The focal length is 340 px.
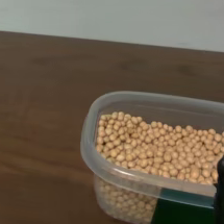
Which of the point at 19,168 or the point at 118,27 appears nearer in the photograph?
the point at 19,168

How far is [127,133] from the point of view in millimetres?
312

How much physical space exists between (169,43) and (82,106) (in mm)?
249

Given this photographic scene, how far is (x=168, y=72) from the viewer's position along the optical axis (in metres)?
0.546

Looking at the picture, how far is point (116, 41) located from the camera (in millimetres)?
618

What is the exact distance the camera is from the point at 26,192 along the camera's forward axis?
315mm

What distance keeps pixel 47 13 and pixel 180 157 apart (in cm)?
39.8

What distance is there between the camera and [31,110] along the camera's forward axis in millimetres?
422

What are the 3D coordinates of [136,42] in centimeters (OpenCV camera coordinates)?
(4.2, -12.4, 61.6)

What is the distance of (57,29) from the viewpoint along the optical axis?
60.8 cm

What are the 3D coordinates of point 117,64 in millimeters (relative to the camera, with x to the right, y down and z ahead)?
(6, -76, 548)

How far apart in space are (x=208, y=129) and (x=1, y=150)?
20.7 cm

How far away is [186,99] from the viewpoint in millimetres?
343

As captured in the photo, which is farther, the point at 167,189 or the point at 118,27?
the point at 118,27

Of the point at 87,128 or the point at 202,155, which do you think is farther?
the point at 202,155

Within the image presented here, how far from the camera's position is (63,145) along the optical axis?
375 mm

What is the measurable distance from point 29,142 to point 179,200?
0.181 meters
